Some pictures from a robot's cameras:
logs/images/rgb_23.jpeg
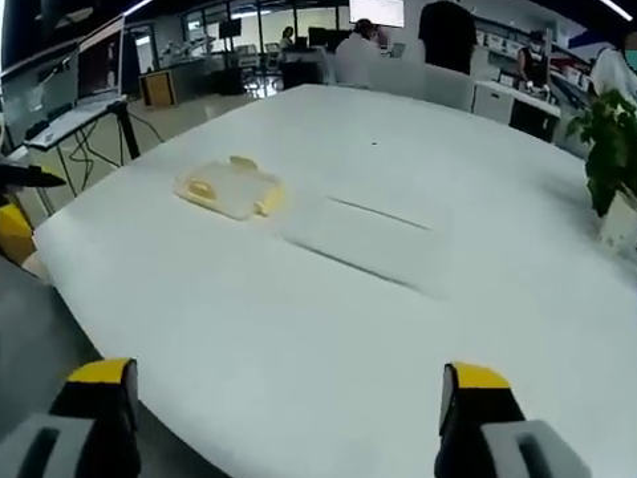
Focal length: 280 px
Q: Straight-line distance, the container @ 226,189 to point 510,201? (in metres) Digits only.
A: 0.501
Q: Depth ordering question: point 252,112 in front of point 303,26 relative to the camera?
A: Yes
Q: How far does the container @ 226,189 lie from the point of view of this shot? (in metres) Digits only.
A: 0.421
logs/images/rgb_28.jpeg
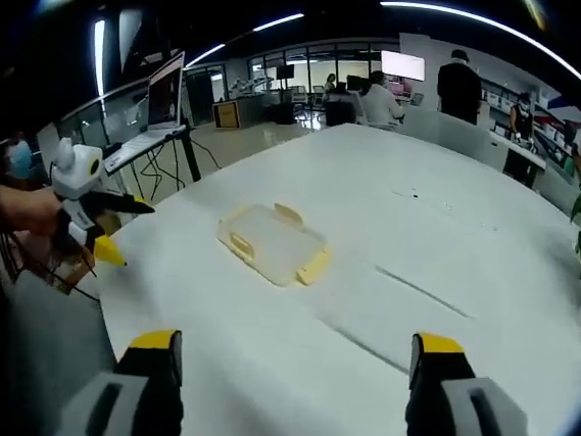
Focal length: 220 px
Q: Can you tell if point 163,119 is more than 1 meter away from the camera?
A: No
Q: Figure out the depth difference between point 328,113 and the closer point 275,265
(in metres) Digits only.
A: 3.320
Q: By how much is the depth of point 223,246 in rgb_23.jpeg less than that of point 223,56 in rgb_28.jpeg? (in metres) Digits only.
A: 4.010
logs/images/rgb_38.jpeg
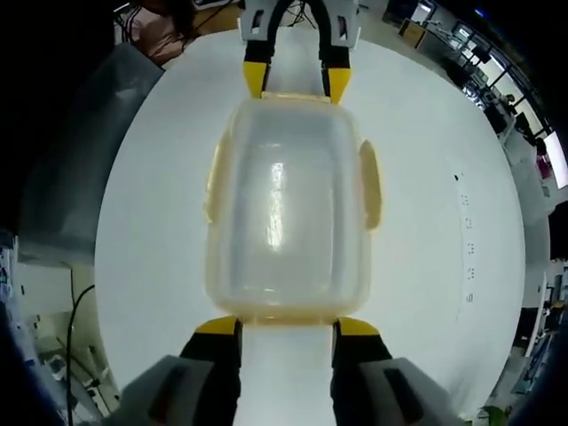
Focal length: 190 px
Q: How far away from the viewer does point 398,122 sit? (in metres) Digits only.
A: 0.233
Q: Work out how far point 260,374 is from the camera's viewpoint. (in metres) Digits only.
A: 0.159
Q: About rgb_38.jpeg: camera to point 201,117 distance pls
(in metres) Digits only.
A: 0.215
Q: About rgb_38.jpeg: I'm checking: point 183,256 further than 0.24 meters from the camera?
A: No
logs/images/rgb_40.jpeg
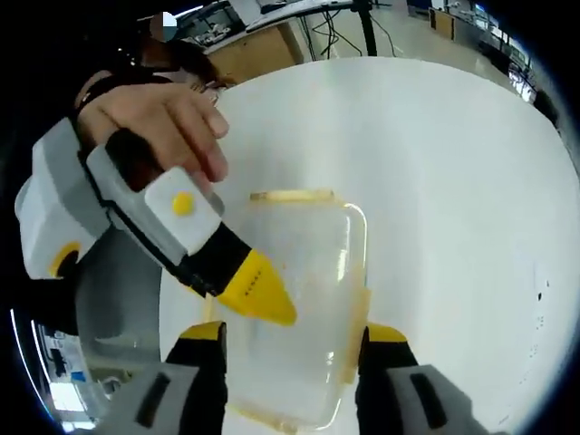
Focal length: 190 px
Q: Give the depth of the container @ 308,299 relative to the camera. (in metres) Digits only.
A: 0.177
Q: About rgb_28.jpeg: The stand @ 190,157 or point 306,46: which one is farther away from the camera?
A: point 306,46
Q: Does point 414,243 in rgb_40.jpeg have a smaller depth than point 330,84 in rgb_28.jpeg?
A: Yes
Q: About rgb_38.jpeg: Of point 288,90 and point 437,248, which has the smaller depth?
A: point 437,248
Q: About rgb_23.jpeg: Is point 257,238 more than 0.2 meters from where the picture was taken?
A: Yes
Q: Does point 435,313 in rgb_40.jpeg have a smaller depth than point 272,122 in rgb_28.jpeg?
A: Yes
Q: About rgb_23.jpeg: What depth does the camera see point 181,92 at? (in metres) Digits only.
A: 3.723
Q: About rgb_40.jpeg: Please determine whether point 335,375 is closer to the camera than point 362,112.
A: Yes
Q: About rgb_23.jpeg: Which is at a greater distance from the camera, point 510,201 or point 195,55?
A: point 195,55
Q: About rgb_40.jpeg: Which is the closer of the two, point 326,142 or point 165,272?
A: point 326,142
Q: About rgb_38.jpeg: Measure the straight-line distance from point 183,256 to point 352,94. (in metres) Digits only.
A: 0.341
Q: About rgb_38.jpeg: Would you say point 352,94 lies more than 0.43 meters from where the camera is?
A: No
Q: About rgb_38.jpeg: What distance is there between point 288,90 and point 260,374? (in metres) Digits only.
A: 0.375
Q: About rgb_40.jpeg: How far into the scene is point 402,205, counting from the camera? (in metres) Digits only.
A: 0.168
